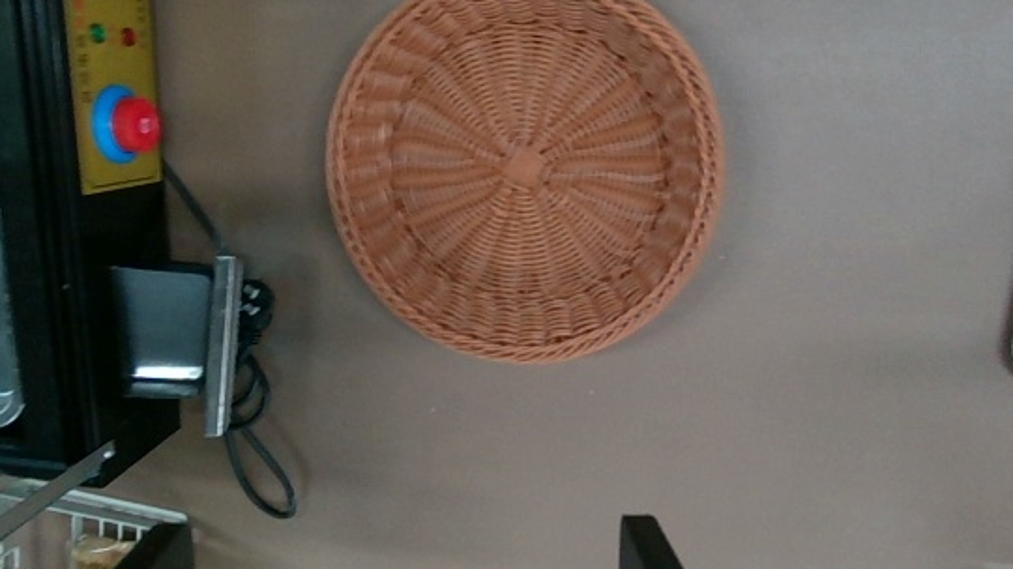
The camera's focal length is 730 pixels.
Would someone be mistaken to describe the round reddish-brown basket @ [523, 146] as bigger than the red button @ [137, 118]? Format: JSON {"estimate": "no"}
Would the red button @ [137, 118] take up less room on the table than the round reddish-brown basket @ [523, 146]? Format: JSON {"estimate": "yes"}
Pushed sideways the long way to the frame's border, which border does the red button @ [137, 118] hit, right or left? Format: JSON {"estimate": "right"}
